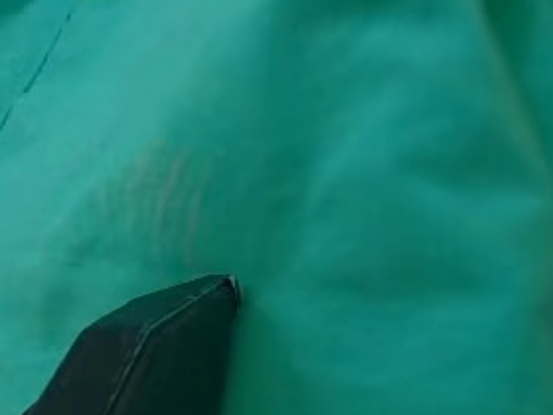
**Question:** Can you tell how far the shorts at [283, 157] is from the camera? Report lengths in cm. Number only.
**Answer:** 10.2

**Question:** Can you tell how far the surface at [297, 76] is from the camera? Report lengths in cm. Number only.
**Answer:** 10.4

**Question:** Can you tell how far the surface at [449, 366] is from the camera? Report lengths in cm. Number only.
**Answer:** 8.7

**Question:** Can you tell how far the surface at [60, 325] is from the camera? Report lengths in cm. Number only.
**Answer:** 11.2

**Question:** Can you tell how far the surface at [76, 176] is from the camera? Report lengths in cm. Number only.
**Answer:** 11.8

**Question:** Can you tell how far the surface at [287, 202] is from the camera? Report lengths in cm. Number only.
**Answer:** 10.1

